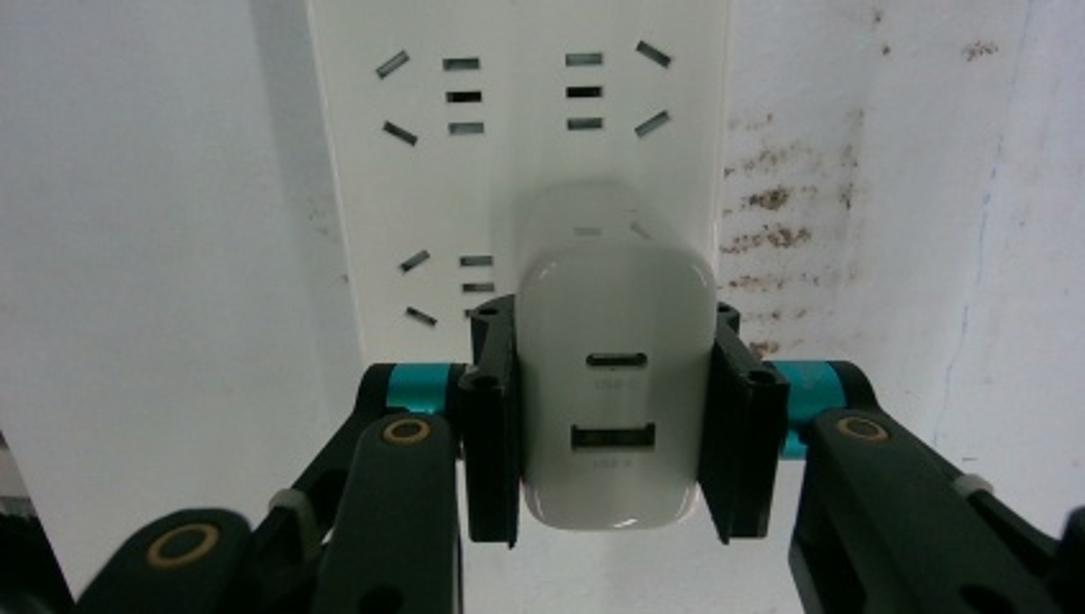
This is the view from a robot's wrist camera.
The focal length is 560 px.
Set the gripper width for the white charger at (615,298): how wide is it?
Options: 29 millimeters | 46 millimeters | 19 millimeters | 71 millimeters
29 millimeters
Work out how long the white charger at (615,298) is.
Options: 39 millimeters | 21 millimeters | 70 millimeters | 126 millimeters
70 millimeters
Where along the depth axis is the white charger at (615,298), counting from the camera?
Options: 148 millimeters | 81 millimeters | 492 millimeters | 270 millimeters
81 millimeters
